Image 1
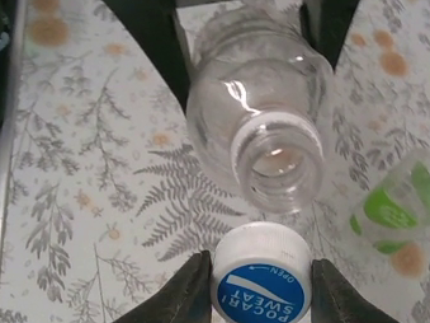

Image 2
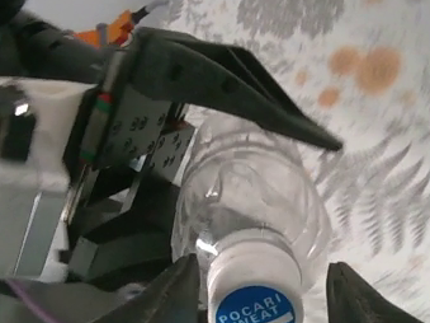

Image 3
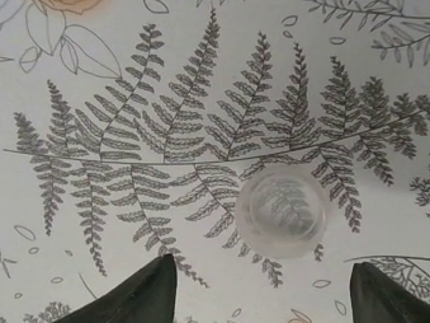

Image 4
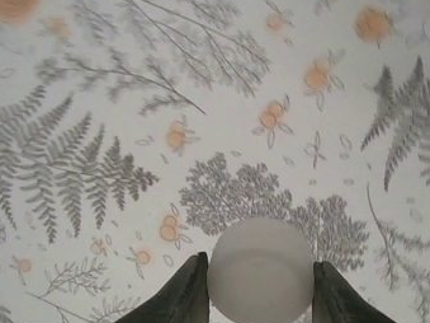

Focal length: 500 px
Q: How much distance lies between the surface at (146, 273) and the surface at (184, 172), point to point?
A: 2.8 inches
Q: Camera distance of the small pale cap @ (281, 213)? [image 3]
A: 7.2 inches
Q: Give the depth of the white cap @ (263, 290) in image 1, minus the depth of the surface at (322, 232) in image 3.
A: -1.6 inches
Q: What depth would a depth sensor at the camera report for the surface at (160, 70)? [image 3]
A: 7.2 inches
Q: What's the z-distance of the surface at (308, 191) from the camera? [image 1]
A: 6.8 inches
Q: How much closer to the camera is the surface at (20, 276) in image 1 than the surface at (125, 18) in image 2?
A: 14.2 inches
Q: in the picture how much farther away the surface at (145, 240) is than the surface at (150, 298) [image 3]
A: 3.3 inches
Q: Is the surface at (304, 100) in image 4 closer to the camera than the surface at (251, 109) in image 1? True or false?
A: false
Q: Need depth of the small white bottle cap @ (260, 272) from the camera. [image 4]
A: 5.4 inches
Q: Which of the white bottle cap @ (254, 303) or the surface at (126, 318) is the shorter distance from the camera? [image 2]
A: the surface at (126, 318)
